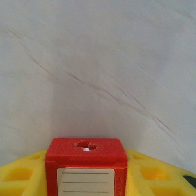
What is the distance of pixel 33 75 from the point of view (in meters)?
0.09

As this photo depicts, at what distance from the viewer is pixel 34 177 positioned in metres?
0.06

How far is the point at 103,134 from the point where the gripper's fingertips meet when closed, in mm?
17

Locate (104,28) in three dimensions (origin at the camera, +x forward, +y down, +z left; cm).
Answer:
(8.9, -3.9, -0.3)

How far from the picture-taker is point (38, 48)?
85 mm

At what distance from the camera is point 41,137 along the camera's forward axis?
92 mm

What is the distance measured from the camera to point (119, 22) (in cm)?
9.0

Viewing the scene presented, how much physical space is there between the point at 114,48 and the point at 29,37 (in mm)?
47

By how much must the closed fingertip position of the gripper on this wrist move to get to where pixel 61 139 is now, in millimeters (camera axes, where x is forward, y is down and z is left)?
(-4, -12, 14)

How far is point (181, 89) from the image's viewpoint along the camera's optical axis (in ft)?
0.33

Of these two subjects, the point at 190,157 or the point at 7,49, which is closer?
the point at 7,49

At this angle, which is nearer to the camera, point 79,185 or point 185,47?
point 79,185

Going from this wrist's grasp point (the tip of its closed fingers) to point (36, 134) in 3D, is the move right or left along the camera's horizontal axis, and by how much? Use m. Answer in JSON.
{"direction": "left", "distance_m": 0.029}

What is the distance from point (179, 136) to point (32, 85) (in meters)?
0.10

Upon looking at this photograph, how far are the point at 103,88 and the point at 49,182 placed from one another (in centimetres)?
5.6

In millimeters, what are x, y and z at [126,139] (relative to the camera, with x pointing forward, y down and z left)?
(100, 26, -17)

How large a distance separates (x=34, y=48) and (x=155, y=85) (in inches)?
2.85

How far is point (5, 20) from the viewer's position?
3.16 inches

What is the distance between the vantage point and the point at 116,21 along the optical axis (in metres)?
0.09

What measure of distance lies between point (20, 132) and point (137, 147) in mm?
71

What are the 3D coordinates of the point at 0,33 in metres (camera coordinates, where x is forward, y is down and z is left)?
(0.081, -0.035, 0.052)

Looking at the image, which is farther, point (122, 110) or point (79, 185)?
point (122, 110)

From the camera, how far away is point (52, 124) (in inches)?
3.62

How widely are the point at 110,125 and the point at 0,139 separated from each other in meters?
0.07
